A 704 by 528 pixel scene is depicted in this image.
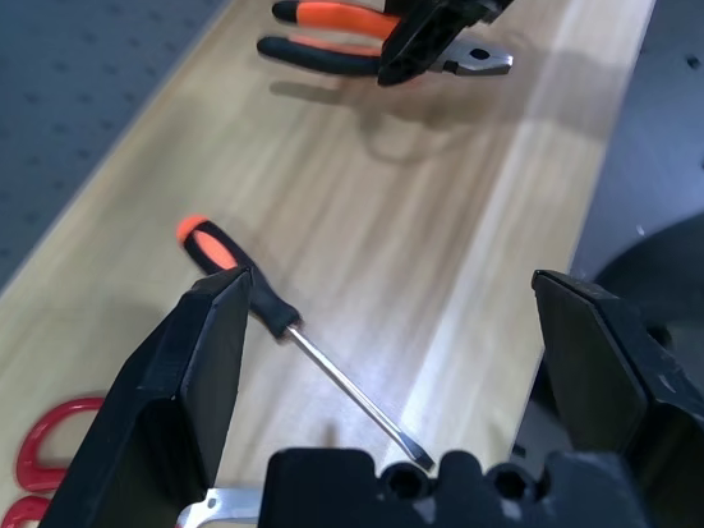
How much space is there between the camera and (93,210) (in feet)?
1.009

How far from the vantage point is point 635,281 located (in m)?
0.425

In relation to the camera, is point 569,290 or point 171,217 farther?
point 171,217

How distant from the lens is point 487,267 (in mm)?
273

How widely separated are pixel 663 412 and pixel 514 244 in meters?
0.209

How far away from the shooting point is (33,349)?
275 millimetres

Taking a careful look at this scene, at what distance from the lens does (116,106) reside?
31.3cm

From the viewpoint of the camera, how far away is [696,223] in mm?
380

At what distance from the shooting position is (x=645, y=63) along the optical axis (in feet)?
3.526

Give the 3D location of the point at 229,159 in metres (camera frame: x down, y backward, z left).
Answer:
(-0.066, -0.316, 0.077)

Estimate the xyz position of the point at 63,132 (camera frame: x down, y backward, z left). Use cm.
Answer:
(-7.5, -28.5, 16.4)

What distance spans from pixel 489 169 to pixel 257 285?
0.497 feet

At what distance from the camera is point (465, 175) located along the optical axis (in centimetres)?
29.8

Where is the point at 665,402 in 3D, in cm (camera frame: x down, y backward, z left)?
(2.1, -7.6, -4.8)

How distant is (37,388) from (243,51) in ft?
0.811

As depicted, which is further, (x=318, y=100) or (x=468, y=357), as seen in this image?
(x=318, y=100)

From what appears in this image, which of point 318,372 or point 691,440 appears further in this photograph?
point 318,372

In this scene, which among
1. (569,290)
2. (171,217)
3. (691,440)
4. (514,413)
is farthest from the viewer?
(171,217)

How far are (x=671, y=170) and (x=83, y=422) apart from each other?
3.494 ft

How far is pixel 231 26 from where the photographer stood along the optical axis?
362 millimetres

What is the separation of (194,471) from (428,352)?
0.180 meters

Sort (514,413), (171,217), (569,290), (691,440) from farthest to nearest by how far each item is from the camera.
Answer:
(171,217)
(514,413)
(569,290)
(691,440)

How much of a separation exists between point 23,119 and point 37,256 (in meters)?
0.081
